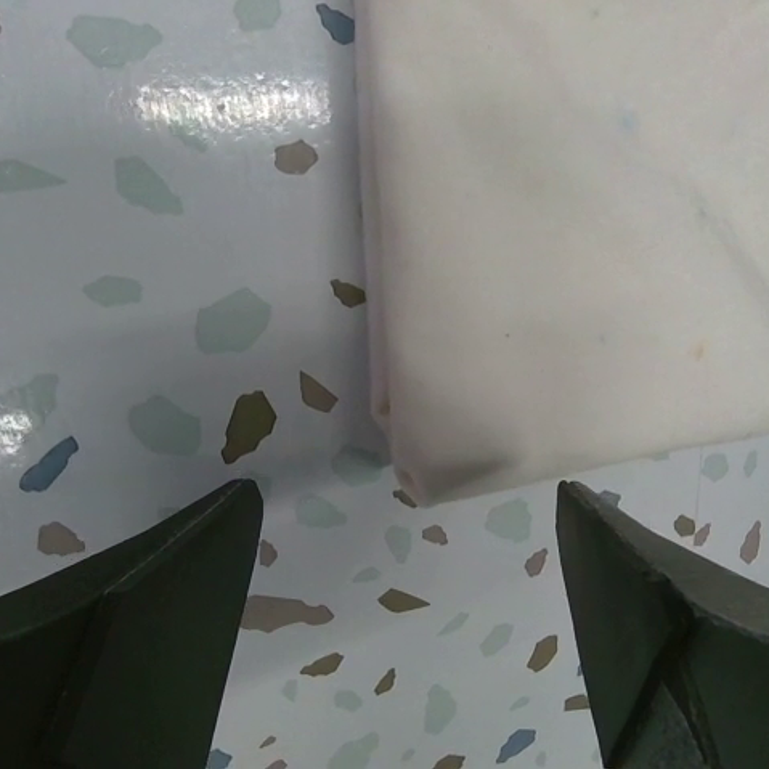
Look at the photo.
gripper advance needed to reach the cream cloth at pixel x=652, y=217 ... 7.3 cm
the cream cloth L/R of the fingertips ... right
